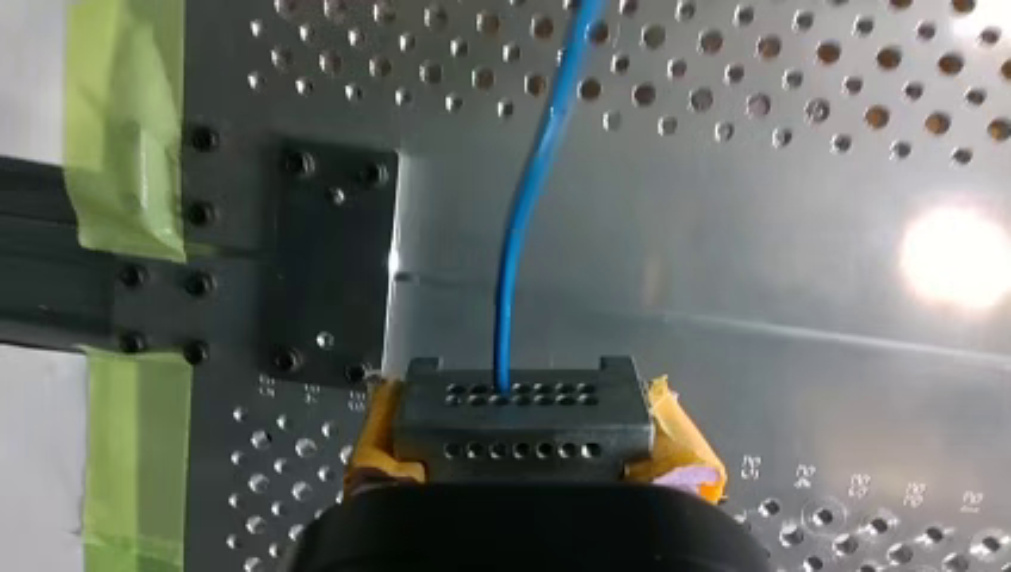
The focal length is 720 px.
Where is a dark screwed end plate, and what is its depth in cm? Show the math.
Pixel: (323, 260)
Endpoints: (316, 382), (335, 144)
Apparent span = √((335 - 316)² + (382 - 144)²) = 239 px
Physical span ≈ 9.6 cm
Distance from the camera = focal length × physical span / apparent span = 720 × 9.6 / 239 = 28.9 cm
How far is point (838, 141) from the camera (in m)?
0.26
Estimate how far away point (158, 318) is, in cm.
30.8
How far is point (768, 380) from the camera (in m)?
0.27
